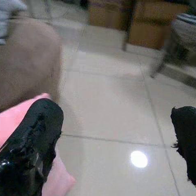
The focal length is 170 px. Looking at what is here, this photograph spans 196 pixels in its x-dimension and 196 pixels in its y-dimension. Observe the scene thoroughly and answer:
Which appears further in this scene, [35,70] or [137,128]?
[137,128]

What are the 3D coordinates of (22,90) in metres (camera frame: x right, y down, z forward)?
(-0.189, -0.019, 0.428)

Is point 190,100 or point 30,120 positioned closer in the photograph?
point 30,120

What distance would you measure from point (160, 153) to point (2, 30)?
763mm

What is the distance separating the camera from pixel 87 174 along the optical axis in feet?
2.074

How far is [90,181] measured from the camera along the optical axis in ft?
2.014

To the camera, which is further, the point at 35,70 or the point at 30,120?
the point at 35,70

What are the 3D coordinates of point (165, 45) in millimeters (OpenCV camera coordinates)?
(450, -352, 1091)

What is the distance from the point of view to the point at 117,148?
74.2cm

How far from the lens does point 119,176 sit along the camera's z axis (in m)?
0.646

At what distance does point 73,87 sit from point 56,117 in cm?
93.7

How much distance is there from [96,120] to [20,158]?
0.794 metres

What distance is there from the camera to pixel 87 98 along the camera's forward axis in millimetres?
963

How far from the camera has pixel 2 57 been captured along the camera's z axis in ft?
1.432

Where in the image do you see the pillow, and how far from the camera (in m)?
(3, 127), 0.335 m

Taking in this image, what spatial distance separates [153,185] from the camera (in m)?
0.636

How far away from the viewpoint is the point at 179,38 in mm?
990

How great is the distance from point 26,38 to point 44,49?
0.064 m
